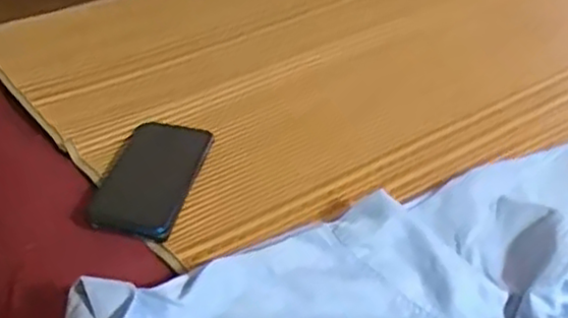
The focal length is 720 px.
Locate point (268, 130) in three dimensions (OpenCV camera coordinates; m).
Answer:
(-0.016, -0.030, 0.753)

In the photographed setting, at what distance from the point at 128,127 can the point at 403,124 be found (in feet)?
0.937

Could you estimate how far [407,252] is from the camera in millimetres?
590

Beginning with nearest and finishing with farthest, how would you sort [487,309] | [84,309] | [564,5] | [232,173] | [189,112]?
[84,309] → [487,309] → [232,173] → [189,112] → [564,5]

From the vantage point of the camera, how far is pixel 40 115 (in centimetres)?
73.7

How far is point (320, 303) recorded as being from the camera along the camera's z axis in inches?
21.93

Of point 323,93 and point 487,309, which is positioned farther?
point 323,93

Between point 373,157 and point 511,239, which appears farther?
point 373,157

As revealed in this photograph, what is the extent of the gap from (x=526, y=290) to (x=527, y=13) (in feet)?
1.685

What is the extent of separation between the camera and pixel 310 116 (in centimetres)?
77.4

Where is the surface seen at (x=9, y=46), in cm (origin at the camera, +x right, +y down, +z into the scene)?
(-33.5, -13.8, 87.0)

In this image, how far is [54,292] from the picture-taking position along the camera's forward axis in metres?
0.621

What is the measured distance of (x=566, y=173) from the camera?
2.279 feet

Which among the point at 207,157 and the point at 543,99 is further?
the point at 543,99

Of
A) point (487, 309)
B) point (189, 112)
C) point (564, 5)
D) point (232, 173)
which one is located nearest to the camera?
point (487, 309)

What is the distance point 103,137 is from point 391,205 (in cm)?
30.9

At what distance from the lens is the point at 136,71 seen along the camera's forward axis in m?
0.852

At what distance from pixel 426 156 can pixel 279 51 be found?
0.828ft

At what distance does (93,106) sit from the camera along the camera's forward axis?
2.526ft

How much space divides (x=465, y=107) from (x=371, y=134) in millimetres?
123

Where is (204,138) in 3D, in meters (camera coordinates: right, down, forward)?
(-0.081, -0.021, 0.729)

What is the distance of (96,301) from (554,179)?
0.432 metres

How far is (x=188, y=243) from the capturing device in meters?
0.621
